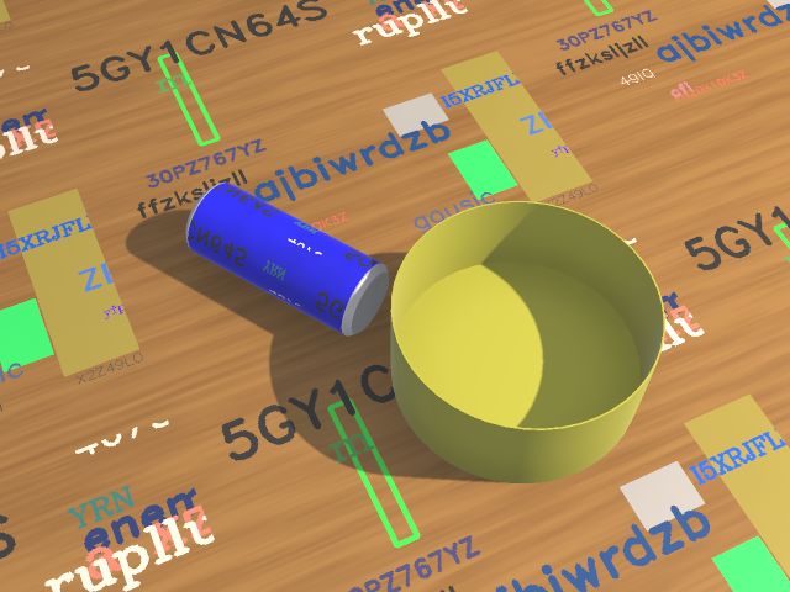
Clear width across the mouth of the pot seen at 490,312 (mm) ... 162
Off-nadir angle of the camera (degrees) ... 34
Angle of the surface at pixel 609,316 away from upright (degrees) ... 89
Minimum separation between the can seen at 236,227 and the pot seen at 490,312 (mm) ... 16
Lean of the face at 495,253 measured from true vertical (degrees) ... 1
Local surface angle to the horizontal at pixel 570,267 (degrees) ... 89
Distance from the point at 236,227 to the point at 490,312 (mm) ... 177
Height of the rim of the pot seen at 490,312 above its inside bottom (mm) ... 64
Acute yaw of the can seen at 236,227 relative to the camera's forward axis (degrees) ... 59
